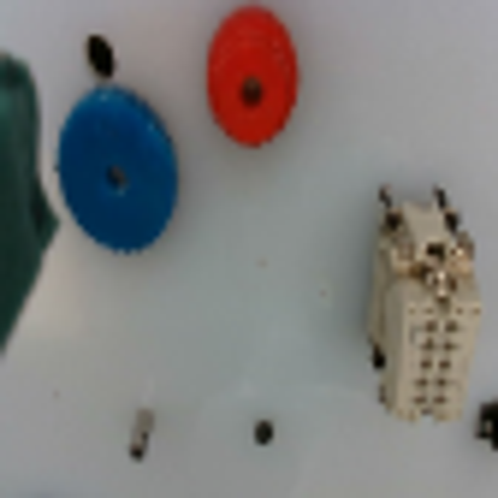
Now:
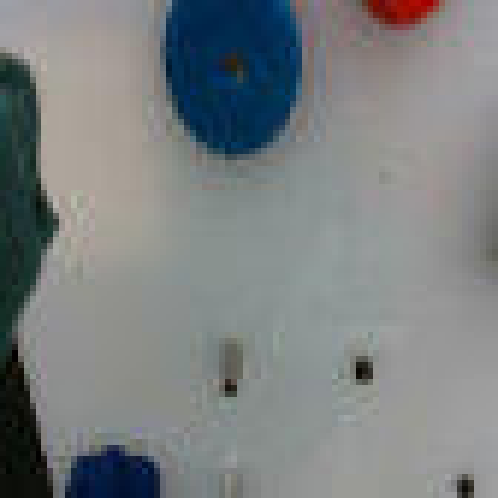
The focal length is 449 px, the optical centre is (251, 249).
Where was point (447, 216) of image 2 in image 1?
out of view
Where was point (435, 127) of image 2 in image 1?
out of view
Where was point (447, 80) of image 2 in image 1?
out of view
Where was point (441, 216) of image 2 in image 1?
out of view
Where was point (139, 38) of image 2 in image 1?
out of view
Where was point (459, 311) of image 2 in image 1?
out of view
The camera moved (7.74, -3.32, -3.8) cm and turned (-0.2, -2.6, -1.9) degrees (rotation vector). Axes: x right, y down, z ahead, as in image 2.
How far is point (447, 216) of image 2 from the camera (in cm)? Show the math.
Same point in image 1: out of view, so can't triangulate
Depth ≈ 33.4 cm
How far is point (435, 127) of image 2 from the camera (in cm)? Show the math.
Same point in image 1: out of view, so can't triangulate
Depth ≈ 31.0 cm
